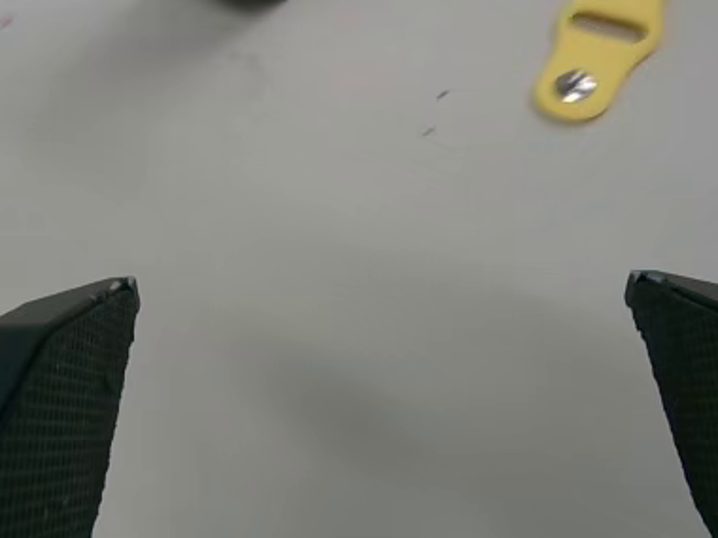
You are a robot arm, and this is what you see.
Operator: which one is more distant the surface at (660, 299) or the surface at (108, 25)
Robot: surface at (108, 25)
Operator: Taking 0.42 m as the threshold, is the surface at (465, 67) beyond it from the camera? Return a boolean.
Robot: False
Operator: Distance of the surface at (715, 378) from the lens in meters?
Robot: 0.085
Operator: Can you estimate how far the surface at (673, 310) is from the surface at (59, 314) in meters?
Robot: 0.073
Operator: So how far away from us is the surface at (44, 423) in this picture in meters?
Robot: 0.071
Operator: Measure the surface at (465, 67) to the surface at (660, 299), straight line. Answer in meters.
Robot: 0.131
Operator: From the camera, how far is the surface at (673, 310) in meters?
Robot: 0.095
